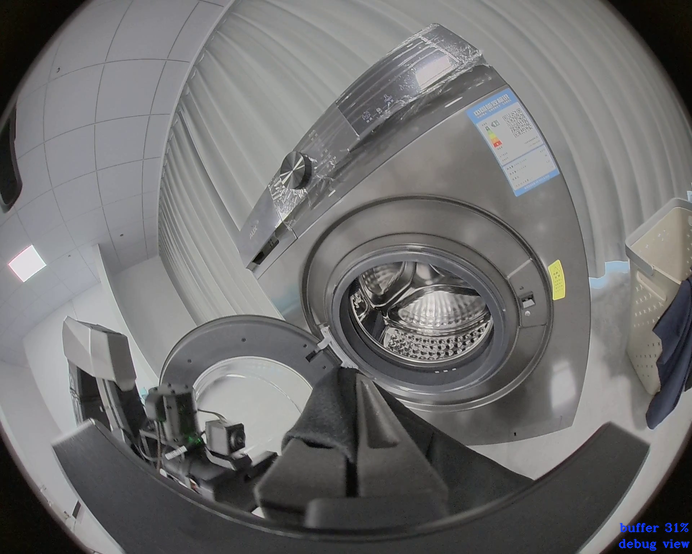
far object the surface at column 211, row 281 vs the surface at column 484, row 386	the surface at column 211, row 281
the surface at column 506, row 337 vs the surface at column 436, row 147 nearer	the surface at column 436, row 147
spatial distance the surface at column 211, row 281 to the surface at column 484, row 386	2376 mm
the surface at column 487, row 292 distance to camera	220 mm
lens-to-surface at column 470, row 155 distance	163 mm
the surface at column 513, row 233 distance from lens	176 mm
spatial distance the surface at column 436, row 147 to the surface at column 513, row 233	137 mm
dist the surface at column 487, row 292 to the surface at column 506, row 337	91 mm
